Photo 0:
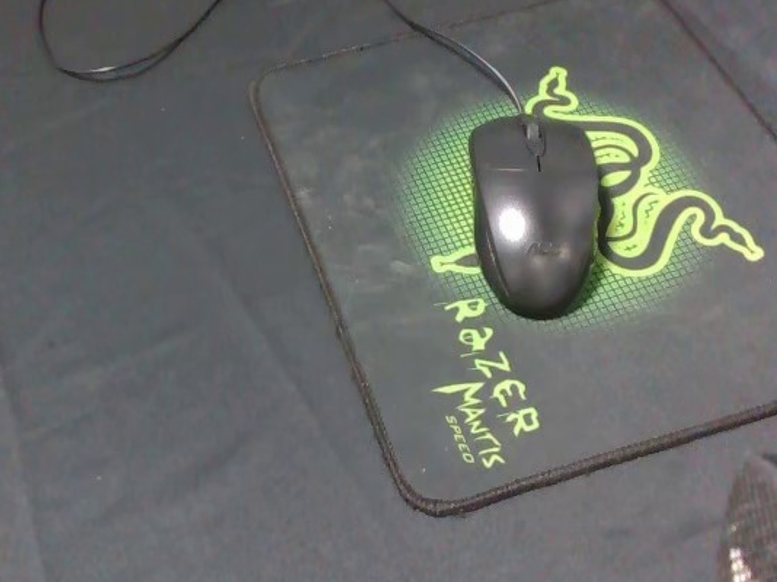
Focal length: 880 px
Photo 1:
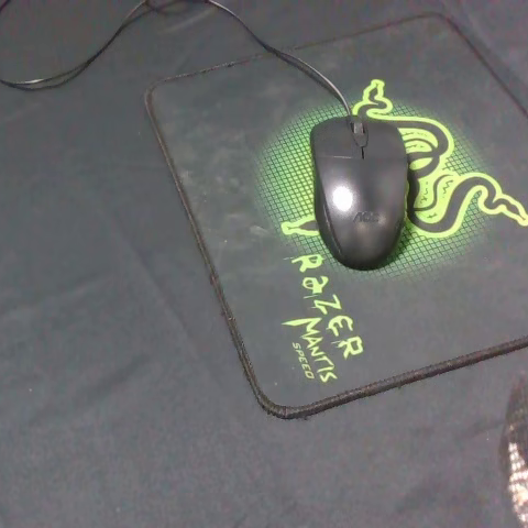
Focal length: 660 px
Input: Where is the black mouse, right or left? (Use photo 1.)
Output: right
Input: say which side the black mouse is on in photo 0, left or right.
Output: right
